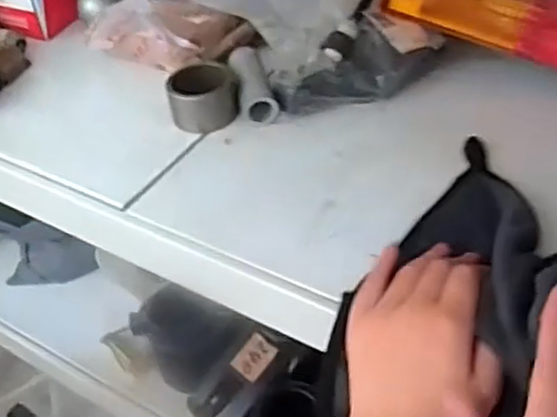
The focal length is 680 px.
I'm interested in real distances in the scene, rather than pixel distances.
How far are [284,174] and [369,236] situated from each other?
3.56 inches

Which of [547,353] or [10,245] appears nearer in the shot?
[547,353]

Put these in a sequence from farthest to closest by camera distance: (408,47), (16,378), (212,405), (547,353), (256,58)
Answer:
(16,378), (212,405), (256,58), (408,47), (547,353)

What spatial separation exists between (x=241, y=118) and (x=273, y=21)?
0.097 m

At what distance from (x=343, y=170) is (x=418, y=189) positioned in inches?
2.38

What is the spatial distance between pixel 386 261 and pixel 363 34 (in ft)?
0.703

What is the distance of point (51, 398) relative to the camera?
108.5 centimetres

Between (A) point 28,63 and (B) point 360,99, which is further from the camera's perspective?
(A) point 28,63

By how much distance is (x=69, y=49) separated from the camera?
713mm

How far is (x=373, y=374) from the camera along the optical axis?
1.266 feet

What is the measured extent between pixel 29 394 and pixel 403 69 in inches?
32.96

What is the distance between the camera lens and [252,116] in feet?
1.874

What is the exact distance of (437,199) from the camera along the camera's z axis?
490 millimetres

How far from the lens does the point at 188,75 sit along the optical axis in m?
0.576

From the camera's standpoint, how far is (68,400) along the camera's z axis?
1069mm

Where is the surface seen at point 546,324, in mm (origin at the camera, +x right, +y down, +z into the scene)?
(134, 58, 343)

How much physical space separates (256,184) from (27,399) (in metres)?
0.752

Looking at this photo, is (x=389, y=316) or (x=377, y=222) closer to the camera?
(x=389, y=316)

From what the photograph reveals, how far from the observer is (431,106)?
0.596 m

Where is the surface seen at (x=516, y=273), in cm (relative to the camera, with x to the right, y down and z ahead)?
(13.1, 3.6, 37.9)

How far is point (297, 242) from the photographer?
50.5cm

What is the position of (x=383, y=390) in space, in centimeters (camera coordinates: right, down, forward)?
(5.8, 10.0, 37.7)

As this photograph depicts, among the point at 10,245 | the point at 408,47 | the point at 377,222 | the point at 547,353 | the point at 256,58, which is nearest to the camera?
the point at 547,353
